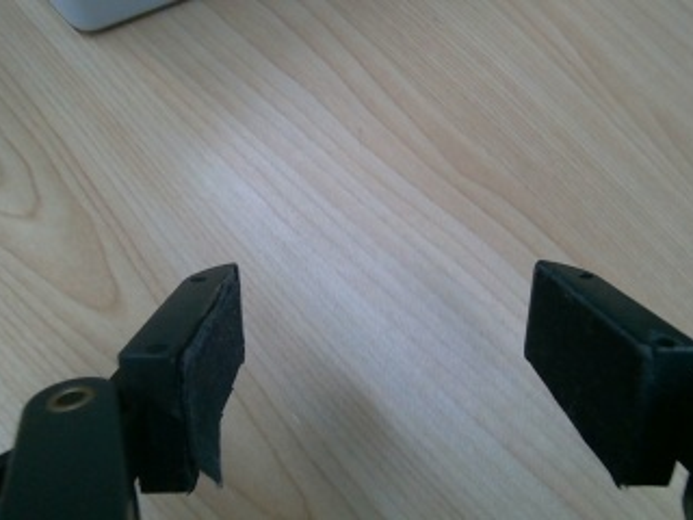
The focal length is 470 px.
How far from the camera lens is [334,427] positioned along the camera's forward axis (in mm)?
133

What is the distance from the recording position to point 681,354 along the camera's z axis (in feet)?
0.212

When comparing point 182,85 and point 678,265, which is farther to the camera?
point 678,265

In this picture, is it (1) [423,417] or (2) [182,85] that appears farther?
(2) [182,85]

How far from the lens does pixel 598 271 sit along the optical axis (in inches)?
7.04

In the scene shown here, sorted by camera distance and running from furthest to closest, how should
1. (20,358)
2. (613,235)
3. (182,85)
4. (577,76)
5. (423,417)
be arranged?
(577,76), (613,235), (182,85), (423,417), (20,358)

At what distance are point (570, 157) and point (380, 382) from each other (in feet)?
0.428

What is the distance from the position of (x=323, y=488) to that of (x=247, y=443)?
2.4 centimetres

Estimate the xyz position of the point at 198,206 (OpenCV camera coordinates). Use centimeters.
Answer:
(-4.7, -1.7, 14.8)

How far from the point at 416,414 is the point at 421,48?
0.151 metres

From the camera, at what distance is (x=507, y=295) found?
0.540 feet

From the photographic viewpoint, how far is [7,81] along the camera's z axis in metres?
0.149

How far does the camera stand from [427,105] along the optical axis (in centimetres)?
19.0

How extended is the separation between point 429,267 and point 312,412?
62mm

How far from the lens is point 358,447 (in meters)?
0.133

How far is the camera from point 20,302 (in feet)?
0.411

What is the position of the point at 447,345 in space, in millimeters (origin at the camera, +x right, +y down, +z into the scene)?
(32, 28, 151)
